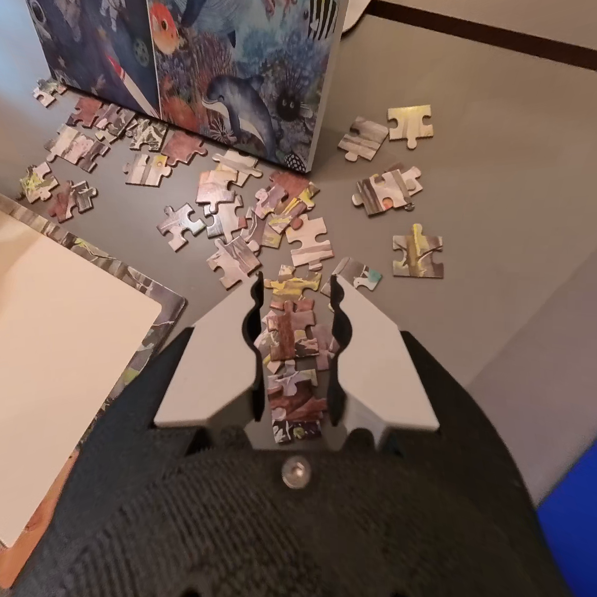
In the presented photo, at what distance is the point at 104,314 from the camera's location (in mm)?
200

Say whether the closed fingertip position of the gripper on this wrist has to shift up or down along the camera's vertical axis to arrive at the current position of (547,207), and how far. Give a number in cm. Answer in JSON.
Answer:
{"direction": "up", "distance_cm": 5.0}

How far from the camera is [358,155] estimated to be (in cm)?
20.5

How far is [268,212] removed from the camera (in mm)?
202

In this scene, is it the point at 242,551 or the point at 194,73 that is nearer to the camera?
the point at 242,551

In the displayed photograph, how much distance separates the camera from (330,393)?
0.260ft

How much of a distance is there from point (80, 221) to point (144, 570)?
0.913ft

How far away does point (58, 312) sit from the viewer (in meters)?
0.21

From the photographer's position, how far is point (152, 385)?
2.81 inches

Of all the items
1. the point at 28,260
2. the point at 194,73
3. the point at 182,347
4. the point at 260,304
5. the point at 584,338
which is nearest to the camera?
the point at 182,347

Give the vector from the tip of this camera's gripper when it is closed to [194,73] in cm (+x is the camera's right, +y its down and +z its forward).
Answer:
(-8.3, -16.4, 4.6)

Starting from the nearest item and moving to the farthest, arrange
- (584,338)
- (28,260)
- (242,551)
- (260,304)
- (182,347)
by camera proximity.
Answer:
(242,551), (182,347), (260,304), (584,338), (28,260)

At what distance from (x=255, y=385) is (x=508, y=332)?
6.86 inches

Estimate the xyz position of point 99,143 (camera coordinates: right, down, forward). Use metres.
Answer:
(-0.193, -0.150, 0.243)

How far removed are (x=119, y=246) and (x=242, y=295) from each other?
6.69 inches

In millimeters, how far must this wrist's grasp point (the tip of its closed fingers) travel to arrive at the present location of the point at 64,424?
204

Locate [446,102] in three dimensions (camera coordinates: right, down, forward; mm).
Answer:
(122, -162, 207)

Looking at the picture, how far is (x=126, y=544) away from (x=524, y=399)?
0.659ft

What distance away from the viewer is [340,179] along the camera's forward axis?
8.03 inches

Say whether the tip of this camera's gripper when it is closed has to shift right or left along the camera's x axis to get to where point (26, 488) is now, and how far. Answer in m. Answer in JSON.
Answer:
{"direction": "left", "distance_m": 0.191}

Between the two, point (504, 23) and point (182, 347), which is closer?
point (182, 347)

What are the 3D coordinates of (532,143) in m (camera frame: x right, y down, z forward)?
(0.177, -0.118, 0.190)

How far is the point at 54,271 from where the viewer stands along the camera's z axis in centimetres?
21.5

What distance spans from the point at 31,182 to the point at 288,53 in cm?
26.8

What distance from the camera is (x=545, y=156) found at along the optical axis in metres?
0.19

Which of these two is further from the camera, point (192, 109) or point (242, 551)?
point (192, 109)

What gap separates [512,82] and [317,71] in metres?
0.17
